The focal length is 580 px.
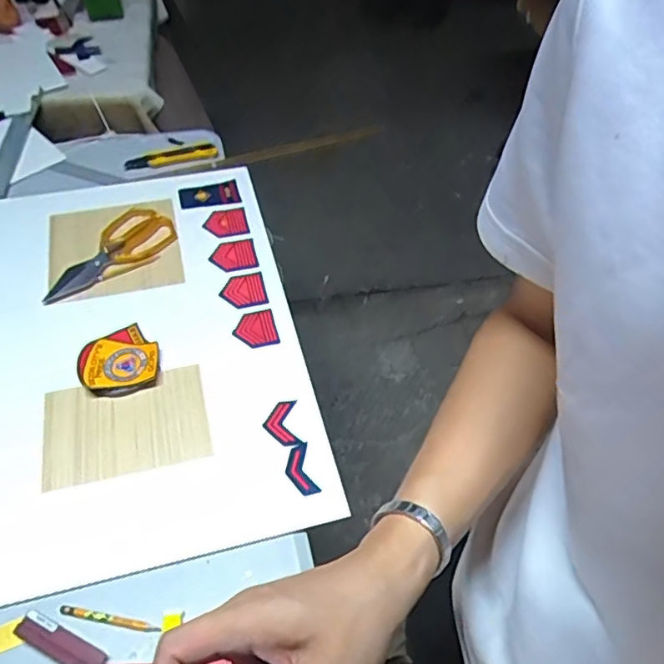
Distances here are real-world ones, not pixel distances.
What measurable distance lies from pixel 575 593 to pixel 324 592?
0.573ft

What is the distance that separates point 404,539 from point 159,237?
0.73 m

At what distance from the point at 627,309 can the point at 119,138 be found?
106.7 centimetres

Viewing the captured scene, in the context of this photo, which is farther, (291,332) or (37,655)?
(291,332)

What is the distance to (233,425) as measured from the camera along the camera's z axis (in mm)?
733

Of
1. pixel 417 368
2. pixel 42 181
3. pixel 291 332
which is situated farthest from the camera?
pixel 417 368

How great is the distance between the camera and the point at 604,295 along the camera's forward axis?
26.1 centimetres

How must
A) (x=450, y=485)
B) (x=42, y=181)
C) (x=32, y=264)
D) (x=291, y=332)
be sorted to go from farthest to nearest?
(x=32, y=264) > (x=42, y=181) > (x=291, y=332) > (x=450, y=485)

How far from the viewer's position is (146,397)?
751 millimetres

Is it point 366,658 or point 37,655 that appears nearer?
point 366,658

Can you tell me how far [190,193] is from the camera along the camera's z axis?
100.0cm

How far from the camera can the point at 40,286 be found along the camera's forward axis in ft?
4.01

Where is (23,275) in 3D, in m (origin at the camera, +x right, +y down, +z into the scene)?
(-0.628, -0.115, 1.182)

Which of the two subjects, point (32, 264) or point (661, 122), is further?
point (32, 264)

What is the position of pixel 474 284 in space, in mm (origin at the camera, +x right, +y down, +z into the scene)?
(457, -151, 1865)

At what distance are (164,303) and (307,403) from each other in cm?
25.9

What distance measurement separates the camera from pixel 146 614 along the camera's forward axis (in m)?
0.59

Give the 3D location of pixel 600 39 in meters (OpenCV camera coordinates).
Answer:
(0.113, -0.123, 0.245)

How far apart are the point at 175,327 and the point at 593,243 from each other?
62.3 centimetres

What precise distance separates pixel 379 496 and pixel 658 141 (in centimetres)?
131.2

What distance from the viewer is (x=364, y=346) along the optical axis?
1.71 meters

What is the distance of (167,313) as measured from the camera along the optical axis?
31.71 inches

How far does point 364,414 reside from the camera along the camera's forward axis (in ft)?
5.18
